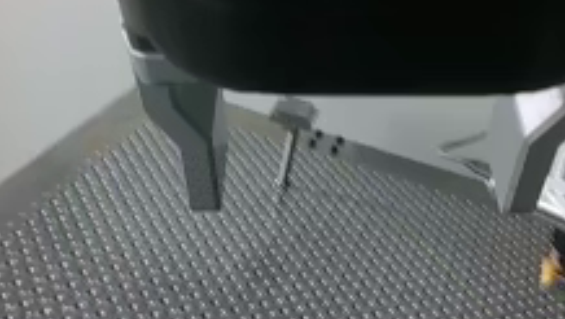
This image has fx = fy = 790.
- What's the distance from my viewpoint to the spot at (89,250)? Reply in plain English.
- Looking through the camera, the spot at (89,250) is about 74.2 cm away.
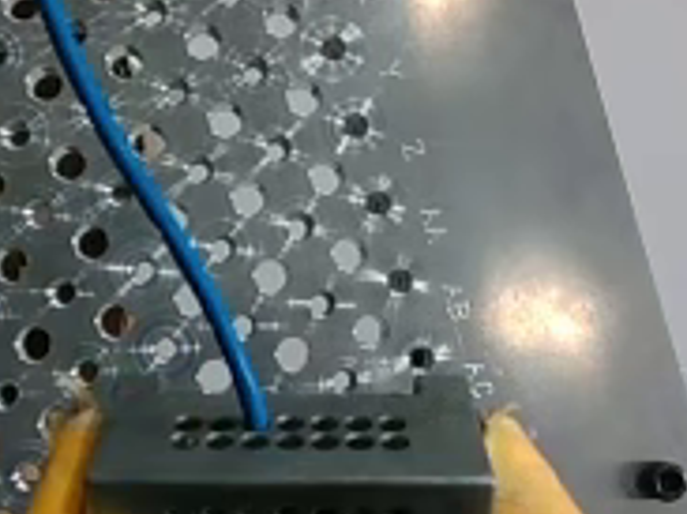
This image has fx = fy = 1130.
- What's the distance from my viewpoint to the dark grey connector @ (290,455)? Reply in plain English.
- Looking through the camera, the dark grey connector @ (290,455) is about 11.4 cm away.
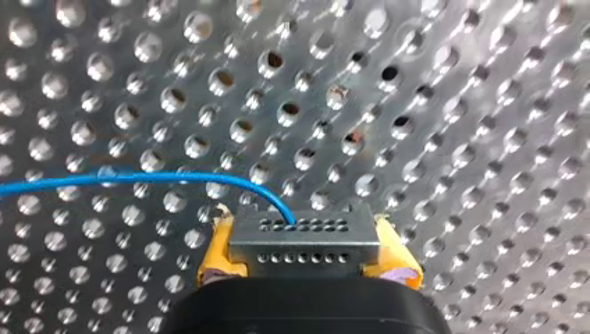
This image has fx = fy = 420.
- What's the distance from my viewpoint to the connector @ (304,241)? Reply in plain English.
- Looking through the camera, the connector @ (304,241) is about 11.2 cm away.
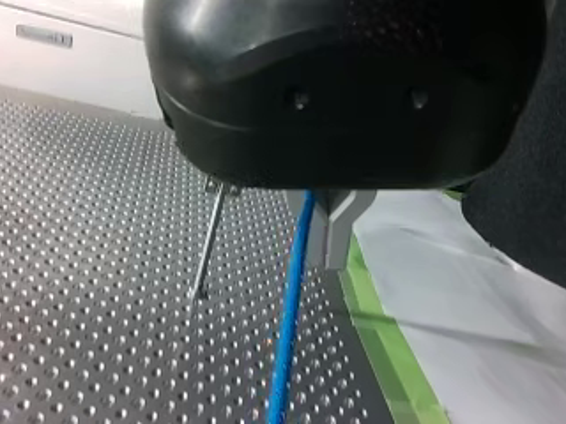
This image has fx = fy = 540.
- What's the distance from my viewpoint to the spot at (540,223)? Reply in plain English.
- Looking through the camera, the spot at (540,223) is about 81.9 cm away.
